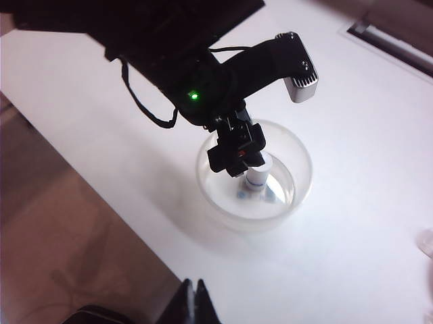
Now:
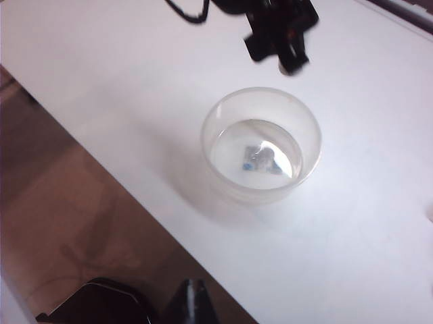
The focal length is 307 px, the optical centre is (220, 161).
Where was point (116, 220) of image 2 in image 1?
[109, 245]
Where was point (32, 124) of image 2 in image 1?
[28, 148]
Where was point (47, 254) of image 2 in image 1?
[37, 281]
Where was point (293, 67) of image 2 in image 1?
moved
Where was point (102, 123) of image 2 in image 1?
[100, 150]
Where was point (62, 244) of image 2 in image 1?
[53, 270]
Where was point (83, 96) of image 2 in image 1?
[82, 124]
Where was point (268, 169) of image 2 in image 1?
[261, 198]
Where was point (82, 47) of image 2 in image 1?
[83, 77]
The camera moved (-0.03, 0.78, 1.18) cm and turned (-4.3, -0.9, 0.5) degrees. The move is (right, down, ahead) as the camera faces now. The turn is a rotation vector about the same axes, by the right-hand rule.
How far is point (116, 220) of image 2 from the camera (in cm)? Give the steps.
Same point in image 1: (109, 245)
Lens distortion: small
Corrected for the turn = (109, 245) rotated by (4.3, 0.9, -0.5) degrees = (117, 221)
Parallax in x = 117 - 116 = 1 px, too small to triangulate
Depth by eye ≈ 119.0 cm
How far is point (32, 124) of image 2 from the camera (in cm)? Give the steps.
Same point in image 1: (28, 148)
Lens distortion: small
Corrected for the turn = (28, 148) rotated by (4.3, 0.9, -0.5) degrees = (33, 127)
Parallax in y = 127 - 124 = 3 px, too small to triangulate
Depth by eye ≈ 138.2 cm
